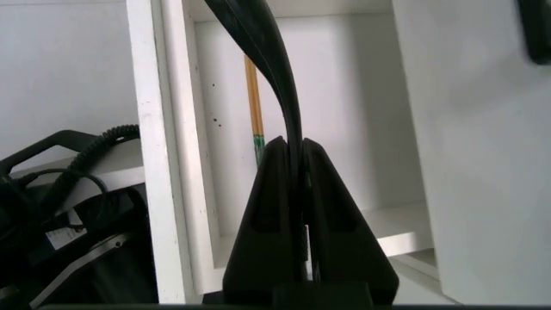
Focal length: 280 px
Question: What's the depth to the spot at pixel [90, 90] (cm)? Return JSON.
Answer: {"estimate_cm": 74.7}

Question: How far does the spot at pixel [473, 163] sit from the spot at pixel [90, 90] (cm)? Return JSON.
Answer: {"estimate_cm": 85.7}

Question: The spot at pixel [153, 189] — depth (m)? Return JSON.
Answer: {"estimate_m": 0.178}

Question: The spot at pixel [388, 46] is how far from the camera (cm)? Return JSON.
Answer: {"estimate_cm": 36.3}

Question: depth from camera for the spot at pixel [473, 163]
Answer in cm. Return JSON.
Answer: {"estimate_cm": 16.5}

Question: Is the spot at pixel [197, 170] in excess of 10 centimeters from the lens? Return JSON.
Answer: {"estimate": true}

